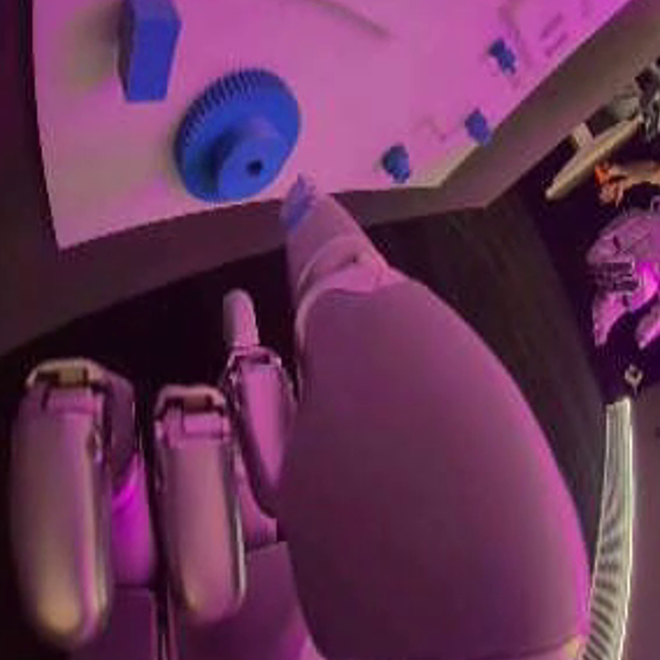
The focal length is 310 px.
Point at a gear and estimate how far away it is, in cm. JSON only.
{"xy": [238, 135], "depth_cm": 11.6}
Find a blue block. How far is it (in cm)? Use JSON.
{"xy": [147, 42], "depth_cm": 5.6}
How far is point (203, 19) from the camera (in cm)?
7.8
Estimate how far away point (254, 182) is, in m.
0.140
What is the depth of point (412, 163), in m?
0.273
